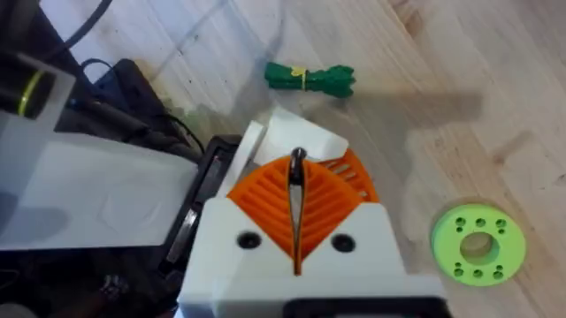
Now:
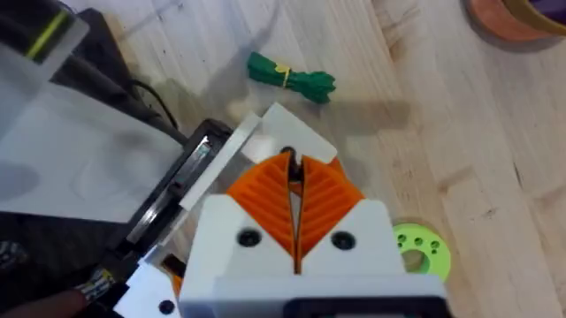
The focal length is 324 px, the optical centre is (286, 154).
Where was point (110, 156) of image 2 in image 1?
[127, 188]
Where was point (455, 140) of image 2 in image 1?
[502, 104]
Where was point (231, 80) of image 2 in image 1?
[254, 94]
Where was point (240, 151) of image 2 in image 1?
[252, 161]
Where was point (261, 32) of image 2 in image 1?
[273, 40]
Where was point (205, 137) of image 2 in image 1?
[216, 153]
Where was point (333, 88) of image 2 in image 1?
[353, 79]
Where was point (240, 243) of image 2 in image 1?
moved
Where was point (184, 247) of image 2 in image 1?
hidden
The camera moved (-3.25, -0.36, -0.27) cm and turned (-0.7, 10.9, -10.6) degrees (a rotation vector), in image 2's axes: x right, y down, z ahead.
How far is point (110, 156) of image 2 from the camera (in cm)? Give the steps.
Same point in image 1: (127, 188)
Lens distortion: small
Without the rotation = (127, 188) rotated by (0.7, -10.9, 10.6) degrees = (38, 148)
Shift in x = 38 − 110 = -72 px
Pixels from centre = 38 − 286 = -248 px
Depth = (focal length × move right − pixels from centre × move ahead) ÷ shift = (324 × (-3.25) − (-248) × (-0.27)) ÷ (-72) = (-1053 − 66.96) ÷ (-72) = -1119.96 ÷ (-72) = 15.6 cm
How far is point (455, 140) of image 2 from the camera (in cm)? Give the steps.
Same point in image 1: (502, 104)
Lens distortion: small
Without the rotation = (502, 104) rotated by (0.7, -10.9, 10.6) degrees = (428, 136)
Shift in x = 428 − 455 = -27 px
Pixels from centre = 428 − 286 = 142 px
Depth = (focal length × move right − pixels from centre × move ahead) ÷ shift = (324 × (-3.25) − 142 × (-0.27)) ÷ (-27) = (-1053 − (-38.34)) ÷ (-27) = -1014.66 ÷ (-27) = 37.6 cm
